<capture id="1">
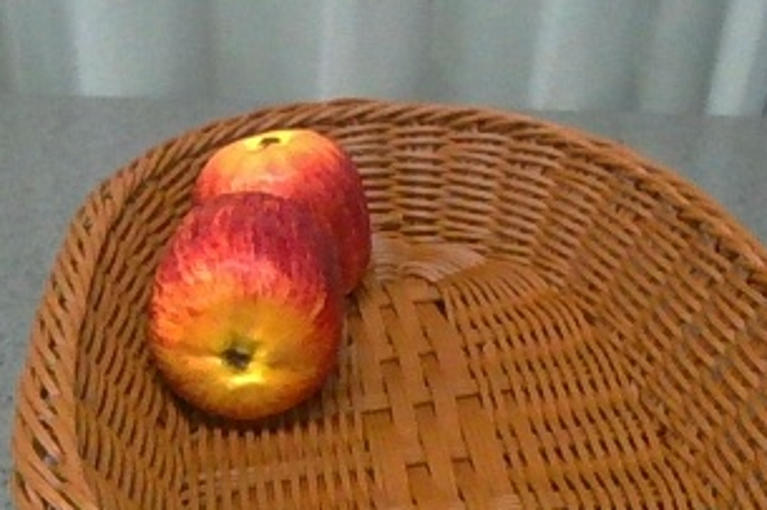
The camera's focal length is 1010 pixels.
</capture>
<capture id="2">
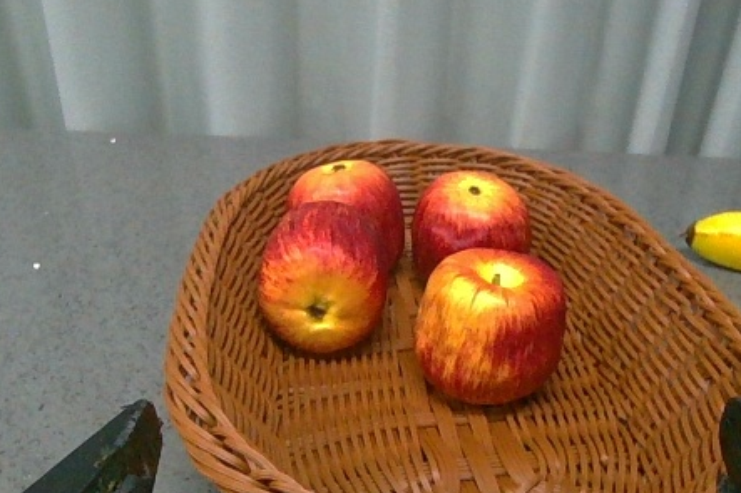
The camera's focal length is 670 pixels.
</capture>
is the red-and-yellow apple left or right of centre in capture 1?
Left.

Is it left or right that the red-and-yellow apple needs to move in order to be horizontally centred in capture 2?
Left.

